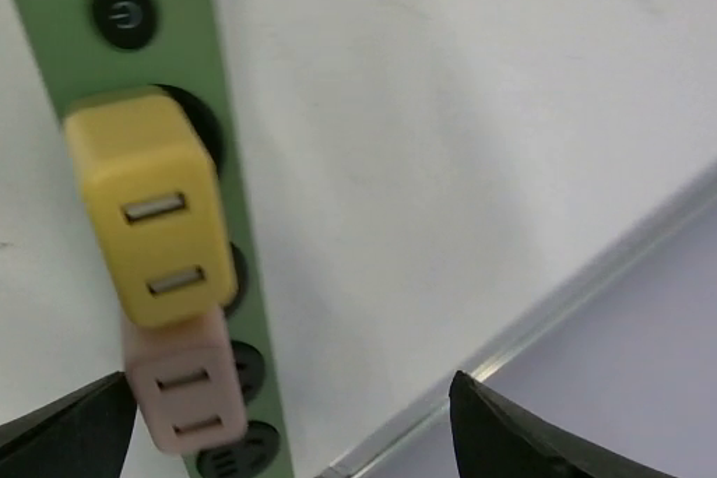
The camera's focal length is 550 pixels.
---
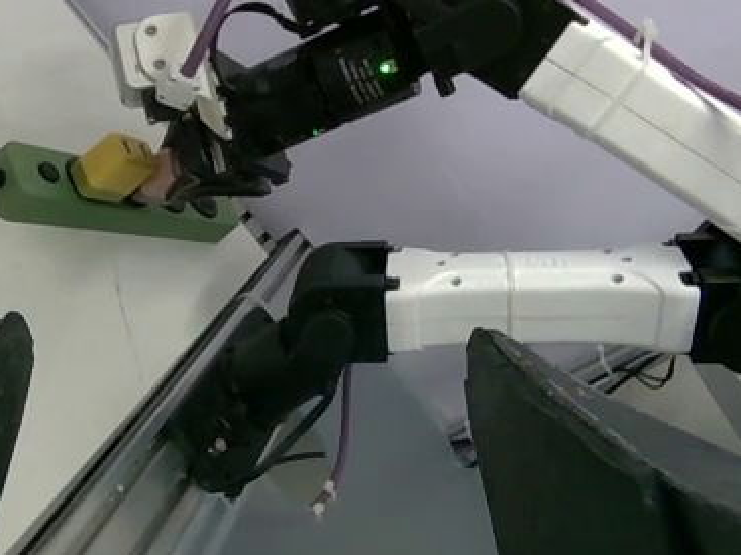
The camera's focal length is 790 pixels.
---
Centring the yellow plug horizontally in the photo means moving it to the right.
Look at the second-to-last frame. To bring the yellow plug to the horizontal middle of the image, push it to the right.
